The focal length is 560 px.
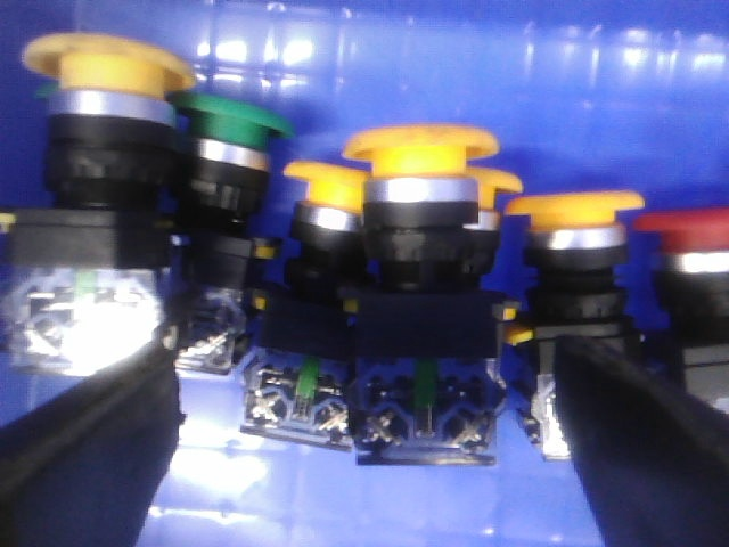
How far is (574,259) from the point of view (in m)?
0.158

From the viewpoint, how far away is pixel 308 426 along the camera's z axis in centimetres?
16.0

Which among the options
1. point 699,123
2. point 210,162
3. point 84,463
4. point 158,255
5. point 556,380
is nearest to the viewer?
point 84,463

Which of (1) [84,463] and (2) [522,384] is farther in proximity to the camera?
(2) [522,384]

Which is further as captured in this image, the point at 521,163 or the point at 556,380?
the point at 521,163

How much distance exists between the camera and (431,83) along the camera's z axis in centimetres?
19.0

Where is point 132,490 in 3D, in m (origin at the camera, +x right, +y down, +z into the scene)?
(-0.036, 0.037, 0.087)

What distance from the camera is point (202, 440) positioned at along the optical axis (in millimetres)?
187

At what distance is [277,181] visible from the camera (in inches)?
7.37

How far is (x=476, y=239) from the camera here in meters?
0.159

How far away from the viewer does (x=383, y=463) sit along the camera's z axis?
13.3cm

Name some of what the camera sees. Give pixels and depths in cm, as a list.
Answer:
- green button (234, 120): 15.7 cm
- red button cap (689, 222): 15.8 cm
- yellow button (419, 143): 13.0 cm

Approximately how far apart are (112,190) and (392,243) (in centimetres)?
6.7

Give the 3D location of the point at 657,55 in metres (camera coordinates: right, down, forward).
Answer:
(0.097, -0.064, 0.188)

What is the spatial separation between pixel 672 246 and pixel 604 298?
0.026 meters

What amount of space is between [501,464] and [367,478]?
45 mm

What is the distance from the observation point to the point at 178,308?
0.468 ft

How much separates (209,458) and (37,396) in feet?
0.199
